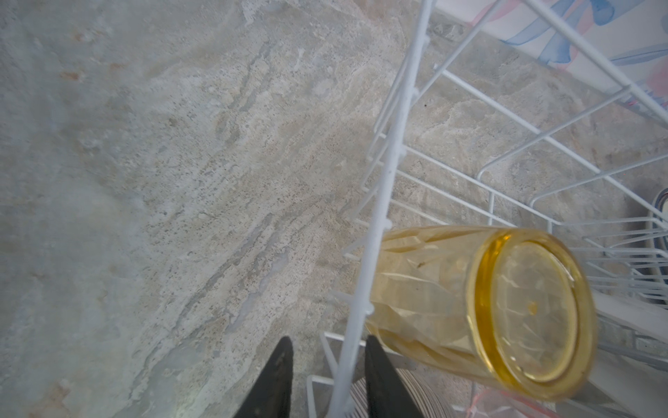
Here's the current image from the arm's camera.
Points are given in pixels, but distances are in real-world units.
**How much distance lies between point (454, 187) and point (484, 114), point to point?**
approx. 0.105 m

**Estimate the camera's range to point (81, 37).**
approx. 0.162 m

**What is the depth value of point (484, 114)?**
approx. 0.278 m

**Depth of point (205, 375) from the viewer?**
approx. 0.151 m

**Is point (269, 254) further back in the scene than point (470, 395)?**
nope

**What depth would a depth sensor at the camera report for point (454, 187)?**
approx. 0.244 m

**What depth does the camera see point (335, 103) at?**
approx. 0.216 m

